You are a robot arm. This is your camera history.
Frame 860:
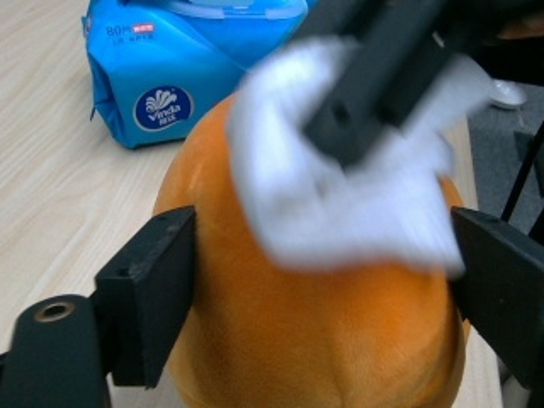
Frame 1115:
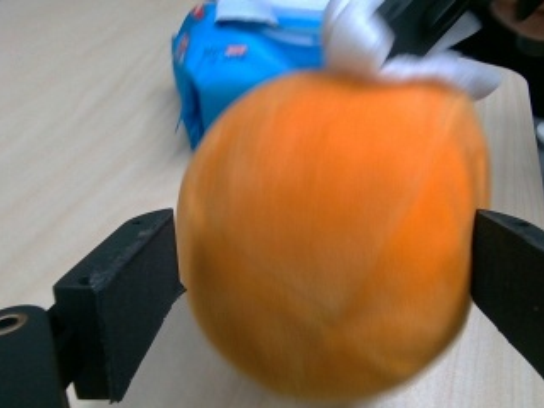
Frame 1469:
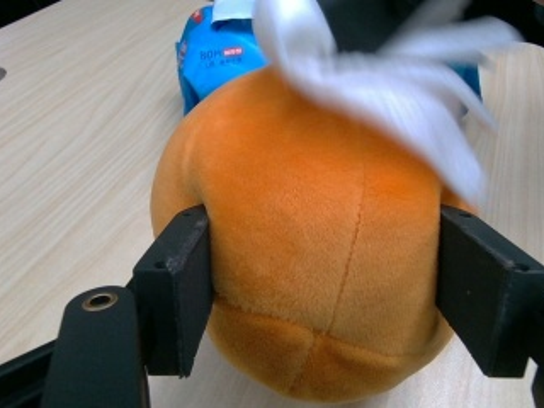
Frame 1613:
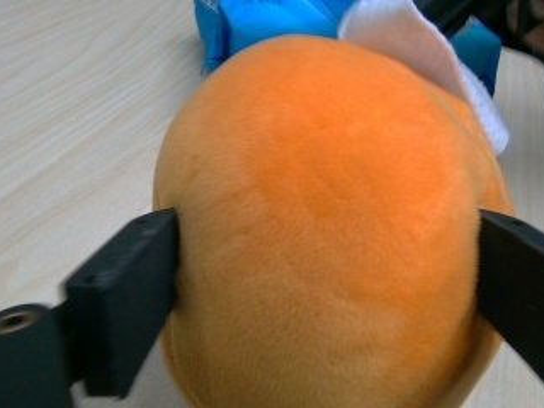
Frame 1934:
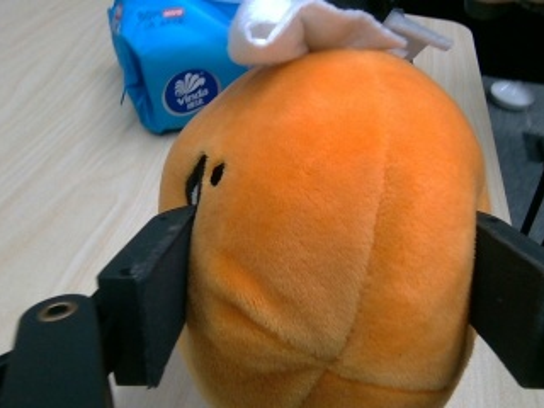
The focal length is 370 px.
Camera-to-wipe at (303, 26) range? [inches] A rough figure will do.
roughly 4 inches

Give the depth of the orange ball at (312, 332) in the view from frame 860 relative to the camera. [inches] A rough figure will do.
roughly 3 inches

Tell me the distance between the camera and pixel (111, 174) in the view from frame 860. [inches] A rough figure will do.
roughly 9 inches

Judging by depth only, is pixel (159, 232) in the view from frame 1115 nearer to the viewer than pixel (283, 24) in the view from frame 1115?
yes

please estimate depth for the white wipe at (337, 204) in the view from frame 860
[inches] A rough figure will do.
roughly 3 inches

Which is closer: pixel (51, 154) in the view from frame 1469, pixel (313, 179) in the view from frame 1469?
pixel (313, 179) in the view from frame 1469

